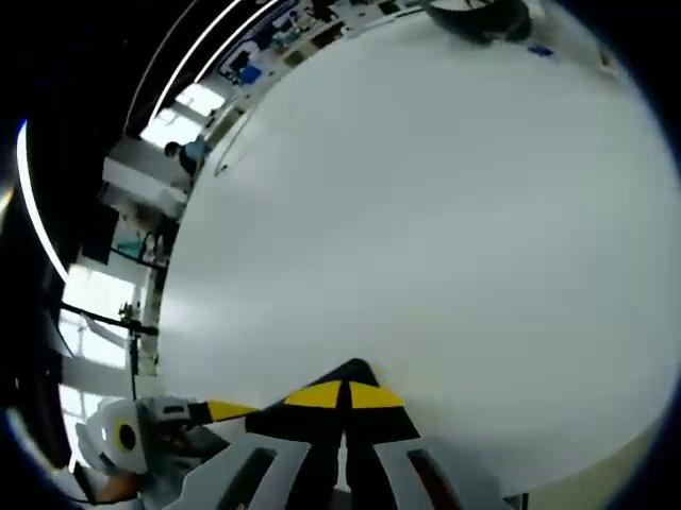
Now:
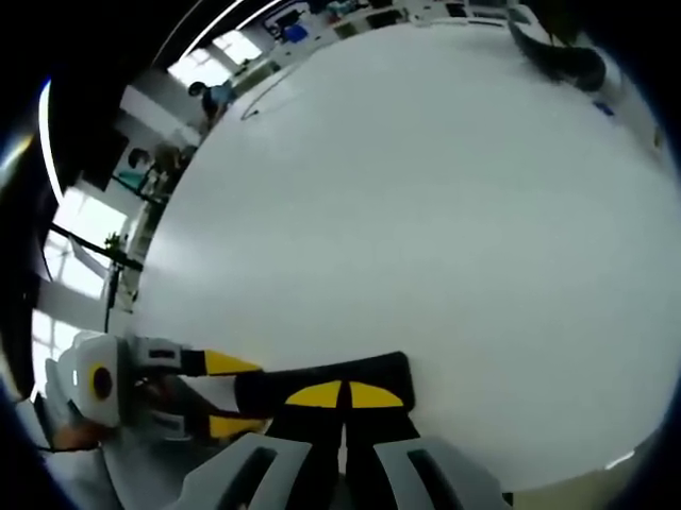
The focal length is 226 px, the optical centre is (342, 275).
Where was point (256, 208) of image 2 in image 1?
[240, 260]
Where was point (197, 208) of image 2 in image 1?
[193, 267]
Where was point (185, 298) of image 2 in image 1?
[198, 353]
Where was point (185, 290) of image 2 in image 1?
[197, 346]
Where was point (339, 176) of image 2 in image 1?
[303, 213]
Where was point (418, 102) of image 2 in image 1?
[363, 114]
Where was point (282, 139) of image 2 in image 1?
[252, 186]
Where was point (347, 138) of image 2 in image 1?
[304, 172]
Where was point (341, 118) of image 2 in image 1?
[297, 152]
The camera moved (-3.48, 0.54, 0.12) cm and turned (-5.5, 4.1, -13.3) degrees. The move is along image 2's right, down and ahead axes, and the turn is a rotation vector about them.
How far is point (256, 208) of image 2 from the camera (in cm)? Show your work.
In image 1: (240, 260)
Lens distortion: too large to triangulate
Depth by eye ≈ 26.2 cm
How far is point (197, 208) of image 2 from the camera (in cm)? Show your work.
In image 1: (193, 267)
Lens distortion: too large to triangulate
Depth by eye ≈ 39.5 cm
